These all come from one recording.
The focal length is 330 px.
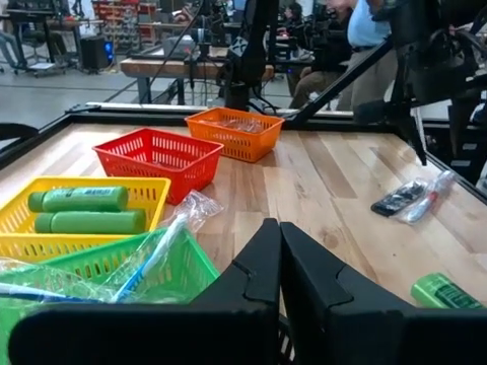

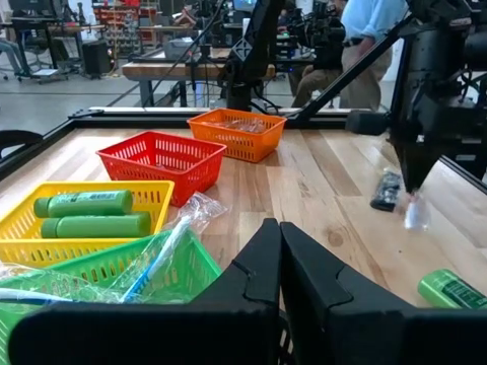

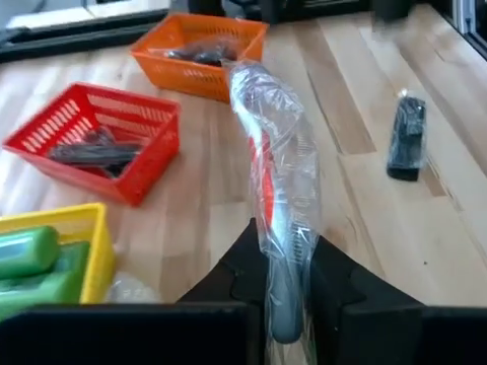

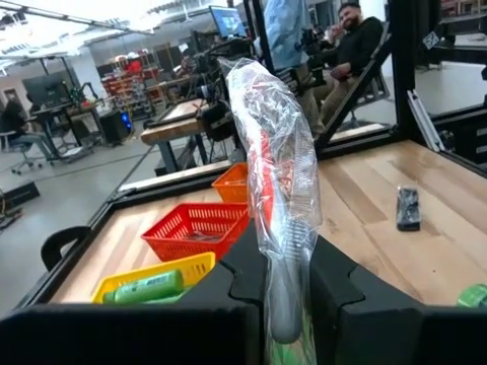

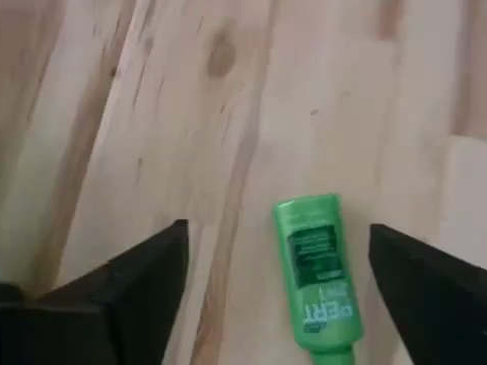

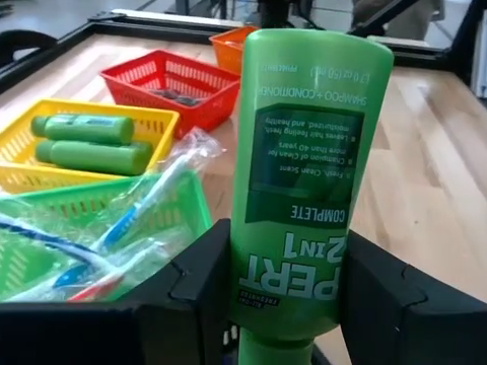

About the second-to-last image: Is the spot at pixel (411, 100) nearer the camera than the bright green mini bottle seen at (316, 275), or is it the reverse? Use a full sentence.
Of the two, the spot at pixel (411, 100) and the bright green mini bottle seen at (316, 275), the one nearest the camera is the bright green mini bottle seen at (316, 275).
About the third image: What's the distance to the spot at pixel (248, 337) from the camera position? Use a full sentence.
The distance from the camera to the spot at pixel (248, 337) is 3.8 centimeters.
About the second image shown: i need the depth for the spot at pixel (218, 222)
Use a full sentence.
The distance between the lens and the spot at pixel (218, 222) is 42.7 centimeters.
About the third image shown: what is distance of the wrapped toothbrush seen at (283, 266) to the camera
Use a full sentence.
Seen from the camera, the wrapped toothbrush seen at (283, 266) lies at a depth of 8.1 centimeters.
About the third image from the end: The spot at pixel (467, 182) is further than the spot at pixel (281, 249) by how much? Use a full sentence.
The depth gap between the spot at pixel (281, 249) and the farther spot at pixel (467, 182) is 45.4 centimeters.
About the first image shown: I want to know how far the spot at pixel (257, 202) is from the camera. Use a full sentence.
The camera is separated from the spot at pixel (257, 202) by 46.9 centimeters.
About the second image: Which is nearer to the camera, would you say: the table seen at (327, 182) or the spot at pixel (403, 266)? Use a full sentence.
Weighing the table seen at (327, 182) against the spot at pixel (403, 266) for camera distance, the nearer is the spot at pixel (403, 266).
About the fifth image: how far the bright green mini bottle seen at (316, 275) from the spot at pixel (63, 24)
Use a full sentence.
Measured in 3D, the distance from the bright green mini bottle seen at (316, 275) to the spot at pixel (63, 24) is 23.4 centimeters.
